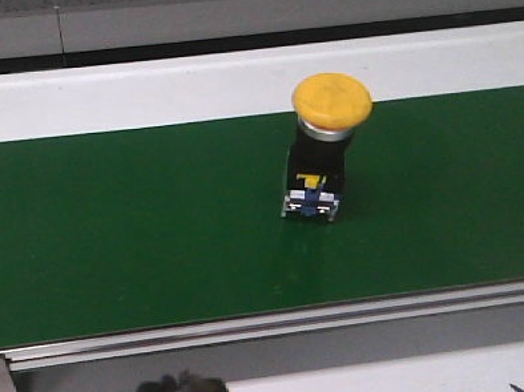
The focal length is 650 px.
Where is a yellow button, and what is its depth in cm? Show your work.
Position in the image: (330, 101)
Edge pixels: (293, 101), (371, 101)
Apparent span = 371 - 293 = 78 px
Physical span ≈ 3.6 cm
Depth = focal length · physical span / apparent span = 650 · 3.6 / 78 = 30.0 cm
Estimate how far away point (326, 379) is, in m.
0.388
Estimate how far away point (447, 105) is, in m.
0.424
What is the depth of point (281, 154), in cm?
39.8
